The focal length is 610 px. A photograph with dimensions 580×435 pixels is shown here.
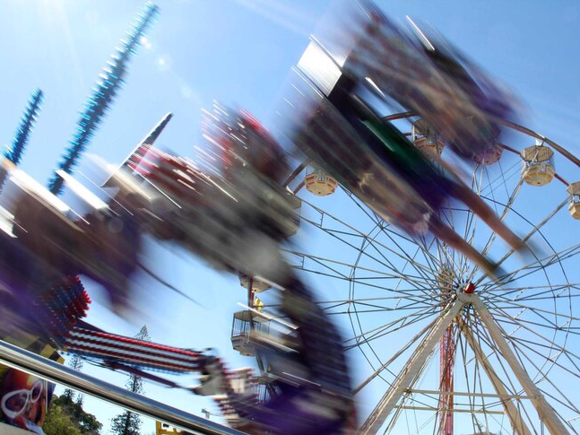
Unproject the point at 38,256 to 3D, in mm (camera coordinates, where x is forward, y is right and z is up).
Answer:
(3523, -1423, -224)

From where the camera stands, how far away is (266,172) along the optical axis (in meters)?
3.96

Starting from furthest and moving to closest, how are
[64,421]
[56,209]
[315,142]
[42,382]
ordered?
[64,421] → [42,382] → [315,142] → [56,209]

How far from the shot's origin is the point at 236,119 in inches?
160

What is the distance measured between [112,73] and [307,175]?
20.0 ft

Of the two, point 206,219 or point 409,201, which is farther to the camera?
point 409,201

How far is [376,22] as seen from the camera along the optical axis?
179 inches

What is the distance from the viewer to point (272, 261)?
347 centimetres

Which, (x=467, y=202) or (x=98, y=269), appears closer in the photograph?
(x=98, y=269)

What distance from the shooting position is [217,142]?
4055mm

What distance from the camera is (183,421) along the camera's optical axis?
1261 mm

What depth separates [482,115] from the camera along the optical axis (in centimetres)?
463

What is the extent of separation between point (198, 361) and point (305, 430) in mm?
1063

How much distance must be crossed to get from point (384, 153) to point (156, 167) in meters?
1.53

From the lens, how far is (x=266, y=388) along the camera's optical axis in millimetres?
3282

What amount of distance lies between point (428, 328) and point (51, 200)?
28.2ft

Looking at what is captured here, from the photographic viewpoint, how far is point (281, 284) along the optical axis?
3.43 m

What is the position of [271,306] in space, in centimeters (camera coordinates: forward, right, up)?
(351, -11, -51)

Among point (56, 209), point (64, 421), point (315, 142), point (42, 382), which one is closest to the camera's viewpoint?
point (56, 209)

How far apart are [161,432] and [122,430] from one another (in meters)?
18.0

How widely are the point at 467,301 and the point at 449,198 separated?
6.94 metres

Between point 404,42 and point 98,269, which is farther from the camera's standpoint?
point 404,42

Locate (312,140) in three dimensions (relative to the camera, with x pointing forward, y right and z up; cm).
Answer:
(409, 15, 52)
